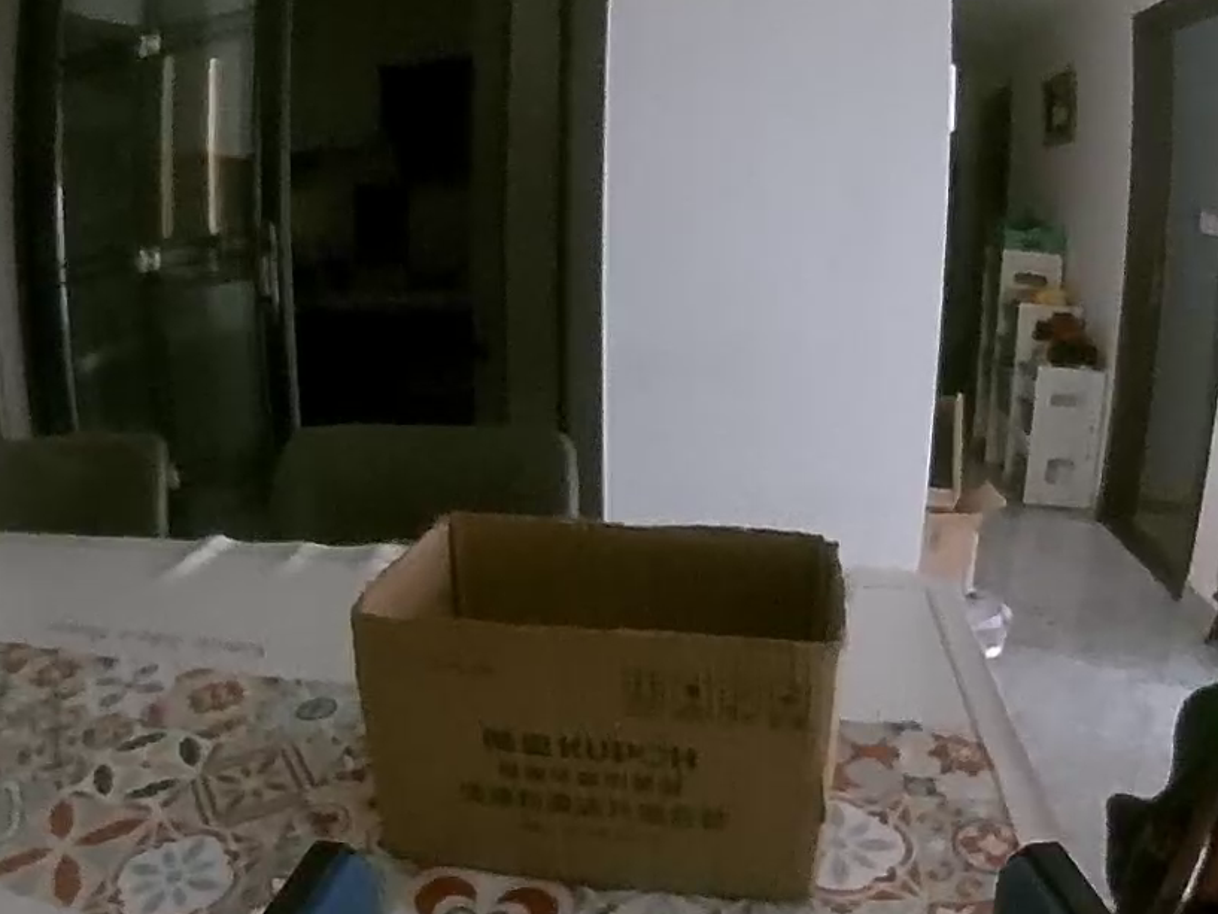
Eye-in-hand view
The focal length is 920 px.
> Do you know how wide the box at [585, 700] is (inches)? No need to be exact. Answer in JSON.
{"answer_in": 9}
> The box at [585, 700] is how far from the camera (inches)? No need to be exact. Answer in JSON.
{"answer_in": 16}
